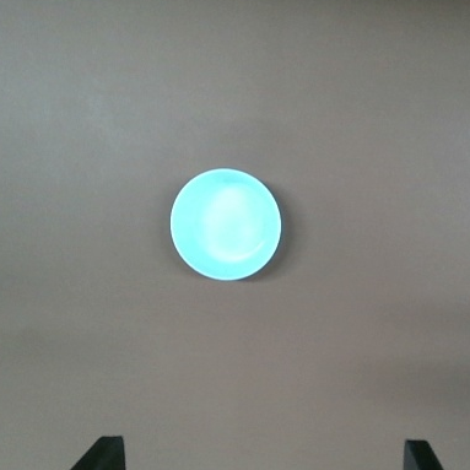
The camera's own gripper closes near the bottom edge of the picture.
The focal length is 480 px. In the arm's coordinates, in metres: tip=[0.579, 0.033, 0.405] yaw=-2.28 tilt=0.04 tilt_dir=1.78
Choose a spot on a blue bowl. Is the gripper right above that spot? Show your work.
Blue bowl: at (225, 223)
Spot straight below the gripper: (295, 278)
Offset right in the image ~ -0.081 m
Offset up in the image ~ 0.065 m
Image right, in the arm's axes = (cos(yaw), sin(yaw)) = (cos(-2.28), sin(-2.28)) = (-0.651, -0.759)
Image up, in the arm's axes = (-sin(yaw), cos(yaw)) = (0.759, -0.651)
Move = offset right * image right + offset up * image up = -0.081 * (-0.651, -0.759) + 0.065 * (0.759, -0.651) = (0.102, 0.019) m
New position = tip + move = (0.579, 0.033) + (0.102, 0.019) = (0.681, 0.052) m
Length of the move = sqrt(0.102**2 + 0.019**2) = 0.104 m
Lined up (within 0.02 m)? 0.104 >= 0.02, so no
